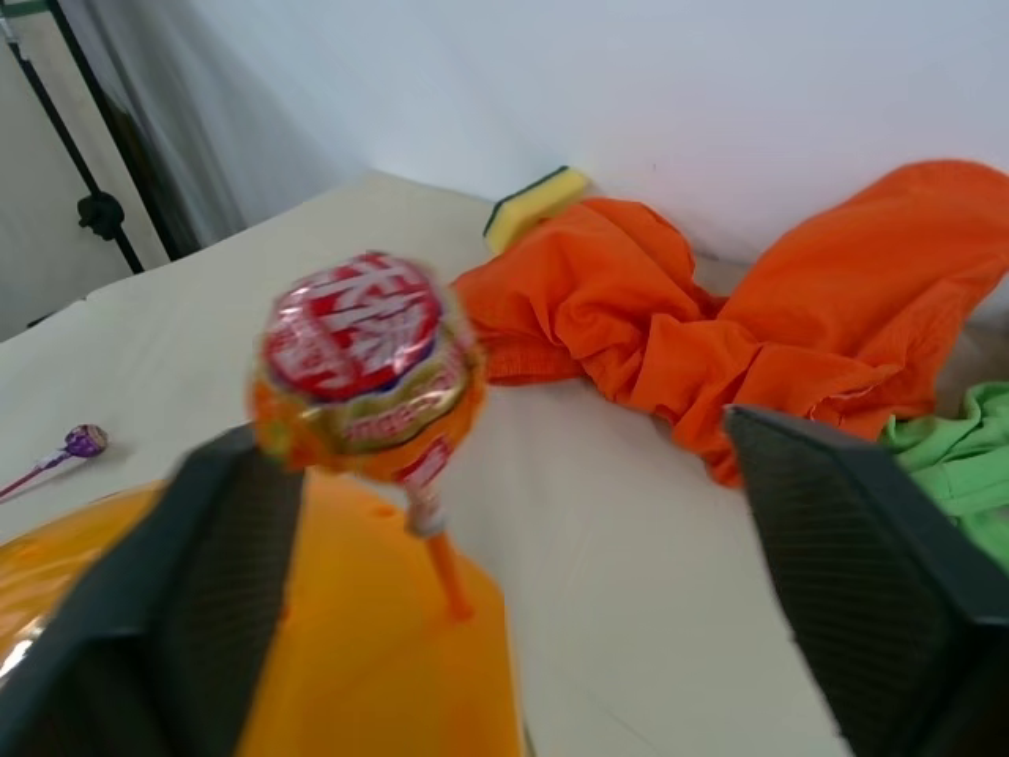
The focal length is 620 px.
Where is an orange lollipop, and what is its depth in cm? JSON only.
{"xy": [368, 372], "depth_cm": 6.9}
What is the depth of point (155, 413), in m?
0.47
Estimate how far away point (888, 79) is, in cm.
40.6
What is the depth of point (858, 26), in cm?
39.8
